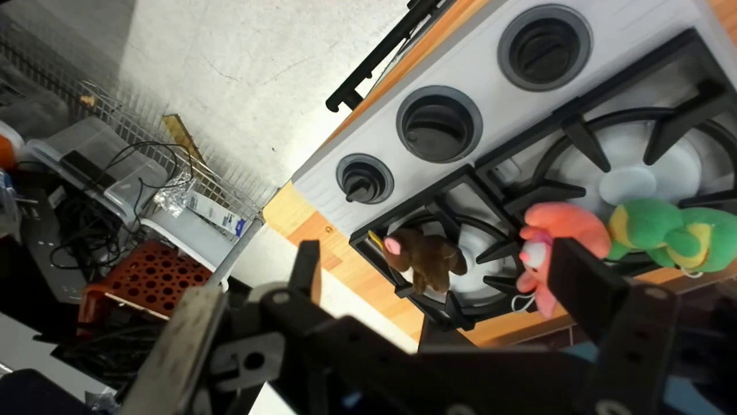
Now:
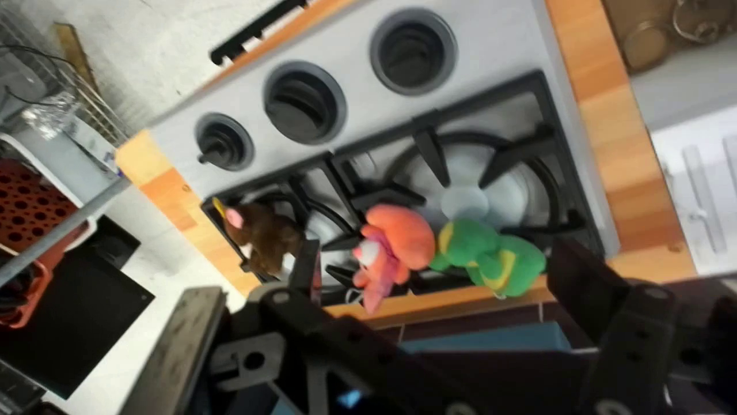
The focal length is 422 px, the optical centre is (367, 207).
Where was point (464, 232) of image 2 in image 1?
[643, 213]
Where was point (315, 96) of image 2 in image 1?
[449, 114]
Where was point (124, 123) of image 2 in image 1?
[233, 187]
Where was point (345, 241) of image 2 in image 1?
[502, 248]
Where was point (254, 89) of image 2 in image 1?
[389, 123]
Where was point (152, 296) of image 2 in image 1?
hidden
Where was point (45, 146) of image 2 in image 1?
[175, 222]
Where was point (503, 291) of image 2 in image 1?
[700, 268]
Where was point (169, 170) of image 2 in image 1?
[312, 216]
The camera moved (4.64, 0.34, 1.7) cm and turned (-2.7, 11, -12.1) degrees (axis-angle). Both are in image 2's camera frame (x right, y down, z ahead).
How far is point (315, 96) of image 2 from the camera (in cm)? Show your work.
In image 1: (449, 114)
Lens distortion: small
Without the rotation = (449, 114) rotated by (2.7, -11, 12.1) degrees = (387, 106)
Disparity in x = 387 - 315 = 72 px
Pixels from centre = 387 - 367 = 20 px
Depth = (focal length × move right - pixels from centre × move ahead) / disparity = (422 × 4.64 - 20 × 1.7) / 72 = (1958.08 - 34) / 72 = 1924.08 / 72 = 26.7 cm
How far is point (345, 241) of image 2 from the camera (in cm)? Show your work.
In image 1: (502, 248)
Lens distortion: small
Without the rotation = (502, 248) rotated by (2.7, -11, 12.1) degrees = (408, 245)
Disparity in x = 408 - 345 = 63 px
Pixels from centre = 408 - 367 = 41 px
Depth = (focal length × move right - pixels from centre × move ahead) / disparity = (422 × 4.64 - 41 × 1.7) / 63 = (1958.08 - 69.7) / 63 = 1888.38 / 63 = 30.0 cm
